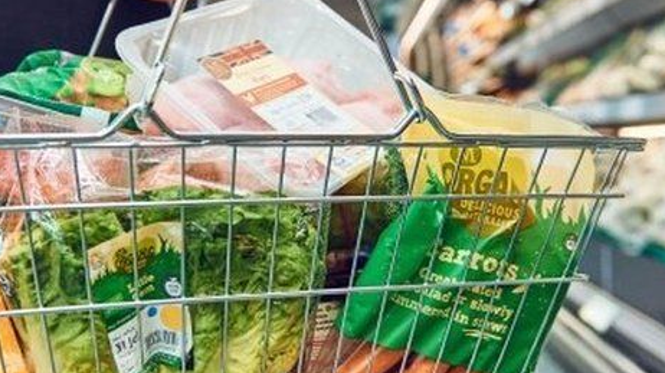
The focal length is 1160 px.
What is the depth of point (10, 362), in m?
0.58
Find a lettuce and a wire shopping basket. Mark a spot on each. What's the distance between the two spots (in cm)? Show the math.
Lettuce: pixel (218, 326), depth ~ 58.7 cm
Wire shopping basket: pixel (197, 280), depth ~ 57.9 cm
Gap across the image ~ 2.6 cm
Depth gap = 58.7 - 57.9 = 0.8 cm
Distance = sqrt(gap across the image**2 + depth gap**2) = sqrt(2.6**2 + 0.8**2) = 2.7 cm
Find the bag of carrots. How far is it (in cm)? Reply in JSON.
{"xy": [452, 291], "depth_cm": 60.8}
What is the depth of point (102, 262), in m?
0.56
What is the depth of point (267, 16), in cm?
74.9
